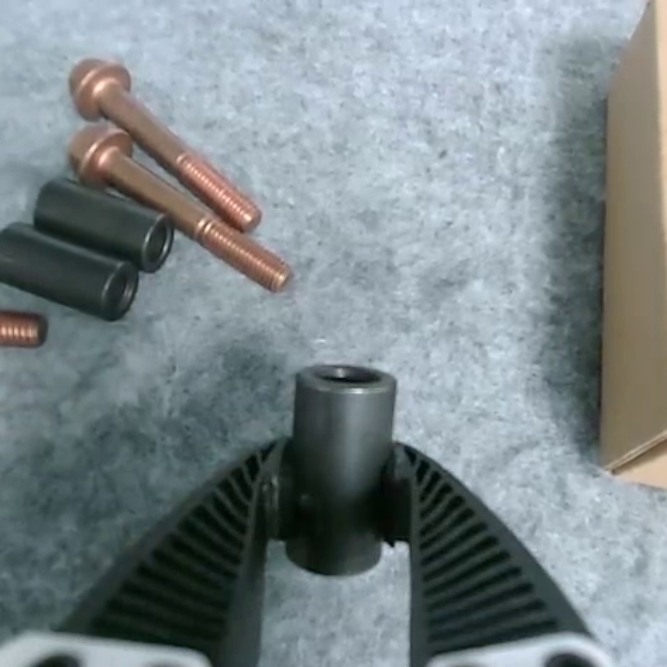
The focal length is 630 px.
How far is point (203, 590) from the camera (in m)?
0.09
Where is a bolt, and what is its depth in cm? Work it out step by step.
Position in the image: (99, 83)
Endpoints: (76, 64), (241, 230)
Size in pixels = √((241 - 76)² + (230 - 64)²) = 234 px
Physical size ≈ 7.2 cm
Depth = focal length · physical size / size in pixels = 630 · 7.2 / 234 = 19.4 cm
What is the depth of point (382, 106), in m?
0.22
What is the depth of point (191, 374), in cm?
16.9
